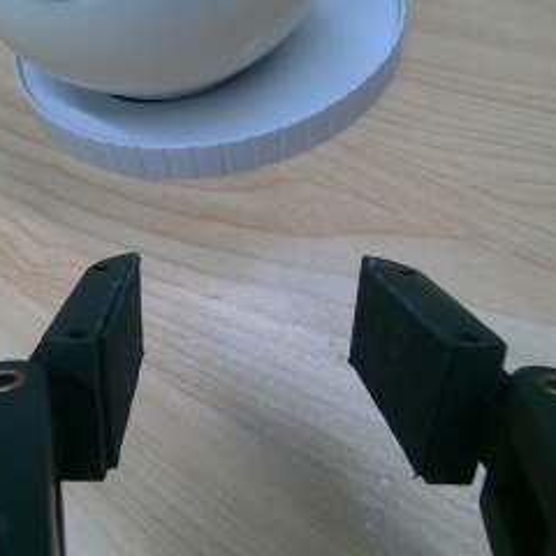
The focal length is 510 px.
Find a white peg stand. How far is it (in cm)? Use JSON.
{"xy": [221, 133], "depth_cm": 17.6}
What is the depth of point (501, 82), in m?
0.190
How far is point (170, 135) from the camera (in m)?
0.179
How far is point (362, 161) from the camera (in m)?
0.179
